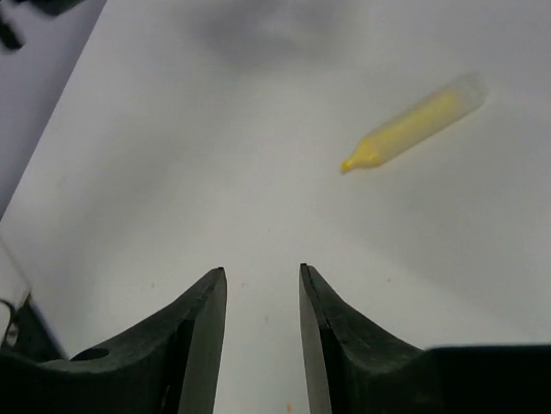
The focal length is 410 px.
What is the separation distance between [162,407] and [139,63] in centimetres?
48.2

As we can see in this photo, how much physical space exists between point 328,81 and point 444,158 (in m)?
0.116

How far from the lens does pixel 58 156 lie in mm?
538

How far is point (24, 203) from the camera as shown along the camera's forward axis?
22.07 inches

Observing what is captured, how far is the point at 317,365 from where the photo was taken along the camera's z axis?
88 mm

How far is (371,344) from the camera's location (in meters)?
0.077

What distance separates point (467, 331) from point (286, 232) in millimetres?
143

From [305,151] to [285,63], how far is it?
8.9cm

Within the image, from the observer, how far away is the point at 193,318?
0.311 ft

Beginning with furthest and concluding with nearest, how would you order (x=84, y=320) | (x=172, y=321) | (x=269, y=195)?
(x=84, y=320), (x=269, y=195), (x=172, y=321)

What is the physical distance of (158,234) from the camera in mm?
396

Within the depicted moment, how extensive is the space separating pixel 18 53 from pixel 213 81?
311 mm

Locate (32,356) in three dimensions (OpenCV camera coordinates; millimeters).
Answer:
(-271, 167, 445)

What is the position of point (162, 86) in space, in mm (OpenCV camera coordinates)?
(-123, -131, 449)

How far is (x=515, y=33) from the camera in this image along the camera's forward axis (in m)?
0.259

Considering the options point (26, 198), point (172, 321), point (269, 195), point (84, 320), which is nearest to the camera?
point (172, 321)

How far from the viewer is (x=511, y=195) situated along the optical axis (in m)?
0.237

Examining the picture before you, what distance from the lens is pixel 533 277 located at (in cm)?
22.2

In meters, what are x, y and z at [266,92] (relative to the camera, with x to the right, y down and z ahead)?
(-0.008, -0.100, 0.363)

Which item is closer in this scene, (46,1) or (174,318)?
(174,318)

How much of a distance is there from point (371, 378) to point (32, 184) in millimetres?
624

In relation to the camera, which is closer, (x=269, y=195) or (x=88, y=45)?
(x=269, y=195)
